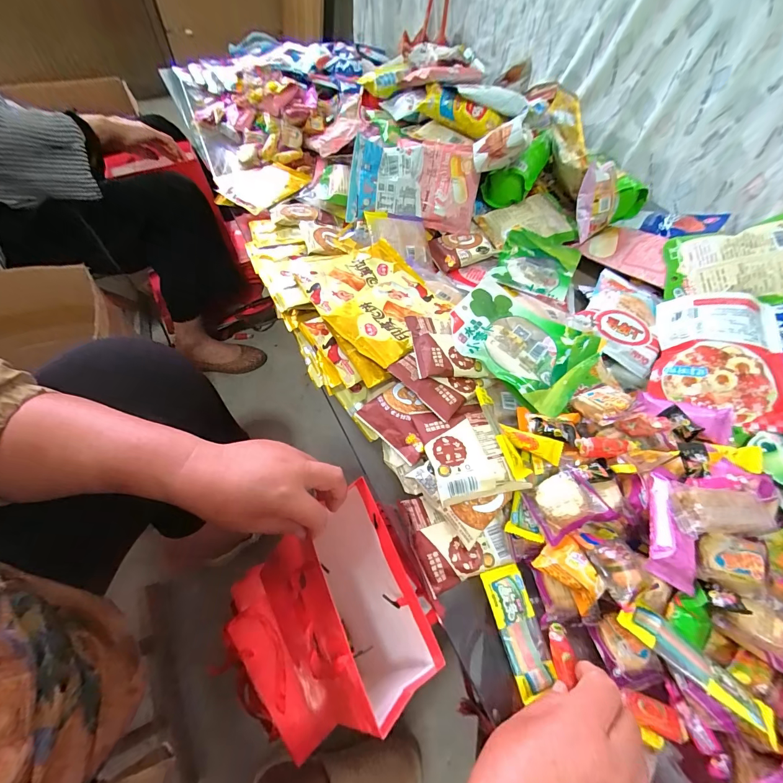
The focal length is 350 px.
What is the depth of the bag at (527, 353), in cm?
41.4
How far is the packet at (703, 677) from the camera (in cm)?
25.9
